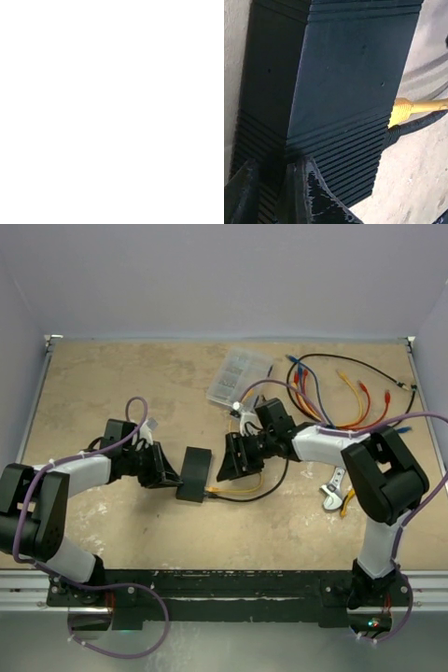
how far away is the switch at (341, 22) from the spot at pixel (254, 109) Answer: approx. 42 mm
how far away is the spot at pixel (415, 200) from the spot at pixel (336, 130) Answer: approx. 212 mm
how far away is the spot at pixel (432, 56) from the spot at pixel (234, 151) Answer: approx. 146 mm
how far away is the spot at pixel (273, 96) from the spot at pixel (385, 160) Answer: approx. 147 mm
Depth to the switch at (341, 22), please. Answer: approx. 134 mm
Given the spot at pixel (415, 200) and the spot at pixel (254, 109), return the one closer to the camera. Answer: the spot at pixel (254, 109)
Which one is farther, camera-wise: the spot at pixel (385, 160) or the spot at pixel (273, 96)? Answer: the spot at pixel (385, 160)
